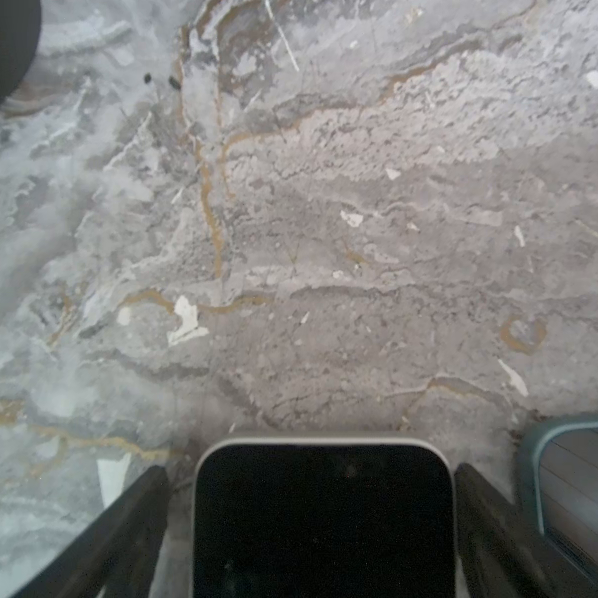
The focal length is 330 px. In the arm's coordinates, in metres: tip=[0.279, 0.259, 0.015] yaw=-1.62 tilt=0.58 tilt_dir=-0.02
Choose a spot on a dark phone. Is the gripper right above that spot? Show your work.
Dark phone: at (314, 520)
Where the gripper would land: (304, 484)
Offset right in the image ≈ 0.002 m
Offset up in the image ≈ -0.007 m
Image right, in the arm's axes = (cos(yaw), sin(yaw)) = (cos(-1.62), sin(-1.62)) = (-0.049, -0.999)
Image up, in the arm's axes = (-sin(yaw), cos(yaw)) = (0.999, -0.049)
Move = offset right × image right + offset up × image up = 0.002 × (-0.049, -0.999) + (-0.007) × (0.999, -0.049) = (-0.007, -0.002) m
Target = tip + move = (0.279, 0.259) + (-0.007, -0.002) = (0.272, 0.257) m
Length of the move = √((-0.007)² + (-0.002)²) = 0.007 m
Lined up (within 0.02 m)? 0.007 < 0.02, so yes
